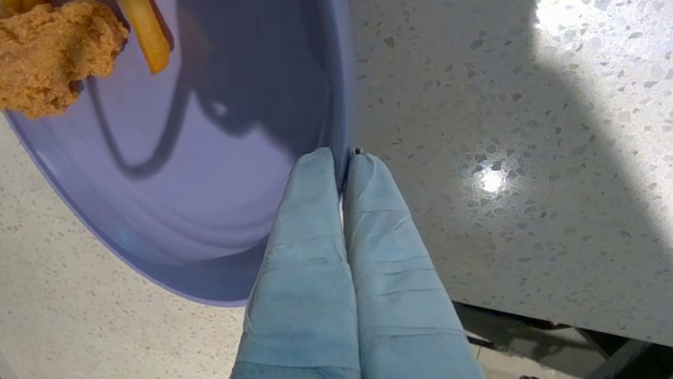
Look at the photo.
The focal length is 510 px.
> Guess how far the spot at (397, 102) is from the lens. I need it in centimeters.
approx. 20.0 centimeters
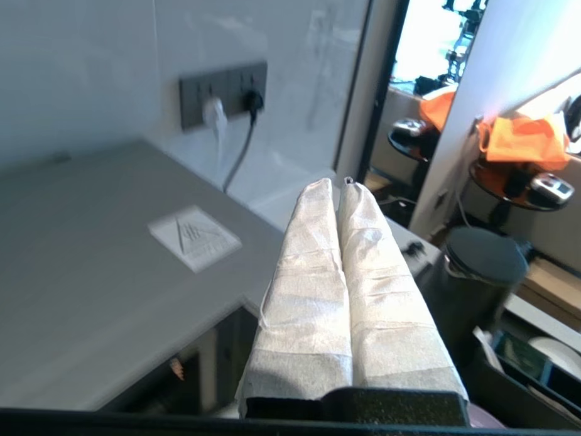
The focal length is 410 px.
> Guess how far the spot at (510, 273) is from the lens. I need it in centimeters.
approx. 55.0 centimeters
